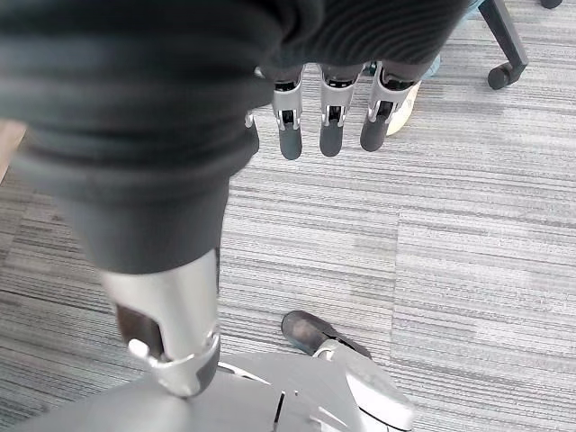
What distance is the spot at (136, 410) from the camera at? (in centimetres) Return JSON. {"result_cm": 8.7}
I'm wondering how far the spot at (408, 151) is from the spot at (375, 218). (in centimetres) Return JSON. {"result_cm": 16.1}
How far away from the viewer does the spot at (375, 218) sit? (in centimetres) Return JSON. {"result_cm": 55.7}
